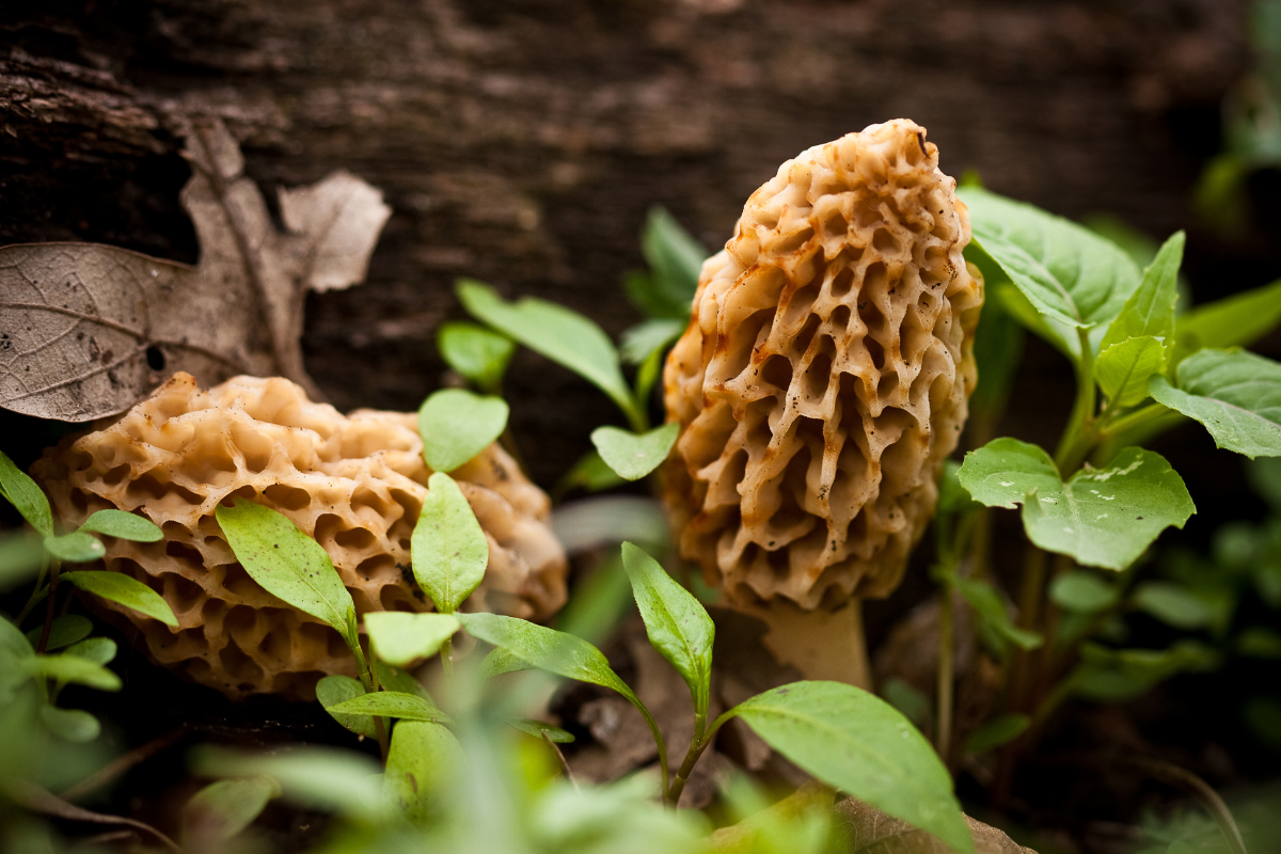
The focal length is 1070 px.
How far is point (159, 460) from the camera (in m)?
0.14
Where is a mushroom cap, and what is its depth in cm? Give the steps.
Position in the image: (313, 493)
Edges: (51, 496), (563, 551)
Size in pixels = sqrt((563 - 51)^2 + (551 - 496)^2) = 515 px
Actual size: about 7.1 cm
Distance = focal length * actual size / size in pixels = 1070 * 7.1 / 515 = 14.8 cm
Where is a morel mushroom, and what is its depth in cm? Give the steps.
Position in the image: (825, 389)
Edges: (775, 649), (875, 127)
Size in pixels = sqrt((875 - 775)^2 + (649 - 127)^2) = 531 px
Actual size: about 7.3 cm
Distance = focal length * actual size / size in pixels = 1070 * 7.3 / 531 = 14.7 cm
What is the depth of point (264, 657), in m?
0.15
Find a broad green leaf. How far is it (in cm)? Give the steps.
Position in the image: (1082, 500)
Edges: (957, 474), (1185, 520)
Size in pixels = sqrt((1185 - 957)^2 + (520 - 474)^2) = 233 px
Actual size: about 2.9 cm
Distance = focal length * actual size / size in pixels = 1070 * 2.9 / 233 = 13.3 cm
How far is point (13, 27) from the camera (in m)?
0.16
